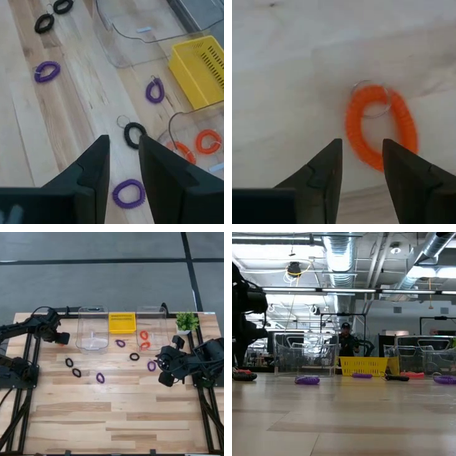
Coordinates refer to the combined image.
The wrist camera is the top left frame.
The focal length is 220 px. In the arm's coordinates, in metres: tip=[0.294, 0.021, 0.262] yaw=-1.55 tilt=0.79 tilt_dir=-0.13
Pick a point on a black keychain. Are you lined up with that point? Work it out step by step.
Black keychain: at (134, 134)
Going straight down, the gripper lands at: (85, 184)
Offset right in the picture ≈ 0.090 m
Offset up in the picture ≈ 0.090 m
Picture right, in the arm's axes = (cos(yaw), sin(yaw)) = (cos(-1.55), sin(-1.55)) = (0.021, -1.000)
Picture up, in the arm's axes = (-sin(yaw), cos(yaw)) = (1.000, 0.021)
Move = offset right × picture right + offset up × picture up = 0.090 × (0.021, -1.000) + 0.090 × (1.000, 0.021) = (0.092, -0.088) m
New position = tip + move = (0.294, 0.021) + (0.092, -0.088) = (0.386, -0.067) m
Length of the move = √(0.092² + (-0.088)²) = 0.127 m
Lined up (within 0.02 m)? 0.127 ≥ 0.02, so no
